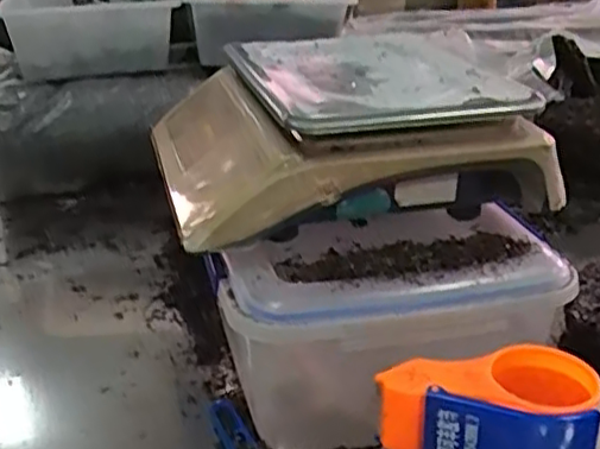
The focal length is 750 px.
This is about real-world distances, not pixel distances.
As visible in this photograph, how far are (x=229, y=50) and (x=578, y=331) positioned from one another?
0.489 meters

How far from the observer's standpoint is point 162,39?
1236 mm

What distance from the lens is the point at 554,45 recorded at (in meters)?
1.568

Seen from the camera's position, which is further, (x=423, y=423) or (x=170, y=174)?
(x=170, y=174)

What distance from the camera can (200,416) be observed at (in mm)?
708

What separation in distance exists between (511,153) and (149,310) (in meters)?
0.455

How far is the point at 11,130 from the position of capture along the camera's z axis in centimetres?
109.8

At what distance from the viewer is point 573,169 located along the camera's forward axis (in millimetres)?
1157

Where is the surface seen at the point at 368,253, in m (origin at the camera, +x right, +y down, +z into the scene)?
(0.060, 0.025, 0.657)

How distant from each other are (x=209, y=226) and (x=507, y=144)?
0.884 ft

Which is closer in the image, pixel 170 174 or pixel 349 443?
pixel 349 443

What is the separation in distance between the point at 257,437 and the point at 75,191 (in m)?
0.598

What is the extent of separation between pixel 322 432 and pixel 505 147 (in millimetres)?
300

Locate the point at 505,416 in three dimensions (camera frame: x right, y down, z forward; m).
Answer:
(0.139, 0.130, 0.510)

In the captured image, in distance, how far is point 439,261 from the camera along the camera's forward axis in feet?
2.078

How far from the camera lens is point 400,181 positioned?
65.5 centimetres

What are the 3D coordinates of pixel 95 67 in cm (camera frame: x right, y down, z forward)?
(-32.4, -24.9, 118.2)

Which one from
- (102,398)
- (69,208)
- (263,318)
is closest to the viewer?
(263,318)

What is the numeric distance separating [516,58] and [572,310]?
0.998m

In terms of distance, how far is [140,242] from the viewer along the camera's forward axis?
1112 millimetres

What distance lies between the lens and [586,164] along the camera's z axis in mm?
1161

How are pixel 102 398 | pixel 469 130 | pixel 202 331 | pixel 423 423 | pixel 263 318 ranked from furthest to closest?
1. pixel 202 331
2. pixel 102 398
3. pixel 469 130
4. pixel 263 318
5. pixel 423 423

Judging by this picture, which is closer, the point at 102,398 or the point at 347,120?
the point at 347,120
